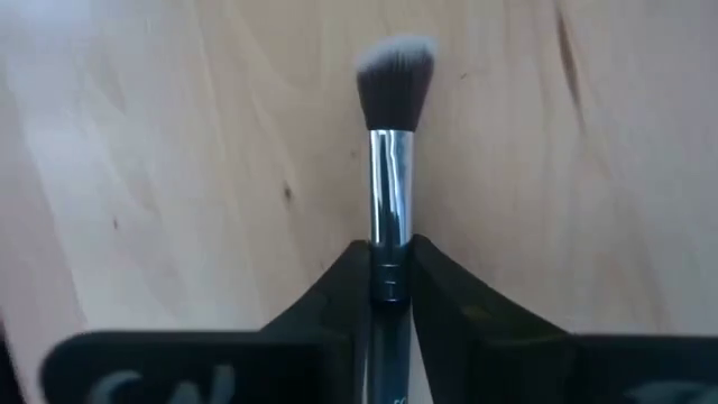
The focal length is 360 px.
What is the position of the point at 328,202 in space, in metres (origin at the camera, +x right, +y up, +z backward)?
(-0.007, 0.000, -0.083)

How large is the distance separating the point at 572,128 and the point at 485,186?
20 millimetres

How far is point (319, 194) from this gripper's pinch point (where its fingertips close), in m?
0.038

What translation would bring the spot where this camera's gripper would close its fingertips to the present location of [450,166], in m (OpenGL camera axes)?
(0.009, 0.026, 0.032)

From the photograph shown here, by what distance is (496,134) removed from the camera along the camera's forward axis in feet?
0.245

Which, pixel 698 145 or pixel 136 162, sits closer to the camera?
pixel 698 145

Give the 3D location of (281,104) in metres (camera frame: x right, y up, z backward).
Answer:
(-0.018, 0.022, -0.082)

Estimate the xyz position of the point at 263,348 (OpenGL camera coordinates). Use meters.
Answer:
(-0.008, -0.013, -0.031)

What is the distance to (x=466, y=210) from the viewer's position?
0.254 feet

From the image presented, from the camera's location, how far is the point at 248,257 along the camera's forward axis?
0.288ft

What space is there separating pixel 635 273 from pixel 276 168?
0.259 ft

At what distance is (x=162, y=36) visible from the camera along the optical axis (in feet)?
0.281

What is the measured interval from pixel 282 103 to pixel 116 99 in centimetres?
4.4

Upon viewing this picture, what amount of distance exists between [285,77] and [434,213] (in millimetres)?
45

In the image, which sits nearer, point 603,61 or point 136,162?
point 603,61

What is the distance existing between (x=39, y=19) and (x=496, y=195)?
0.118 metres

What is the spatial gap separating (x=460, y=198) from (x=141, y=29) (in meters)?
0.084

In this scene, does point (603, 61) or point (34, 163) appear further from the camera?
point (34, 163)

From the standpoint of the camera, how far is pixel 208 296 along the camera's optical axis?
91 millimetres

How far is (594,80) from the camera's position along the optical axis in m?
0.071

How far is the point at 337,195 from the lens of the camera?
0.082 metres

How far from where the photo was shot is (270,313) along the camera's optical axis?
0.089 meters

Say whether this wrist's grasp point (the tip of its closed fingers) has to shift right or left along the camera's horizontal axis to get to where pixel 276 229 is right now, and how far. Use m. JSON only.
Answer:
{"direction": "left", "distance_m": 0.030}

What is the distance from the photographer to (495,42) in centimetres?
7.3
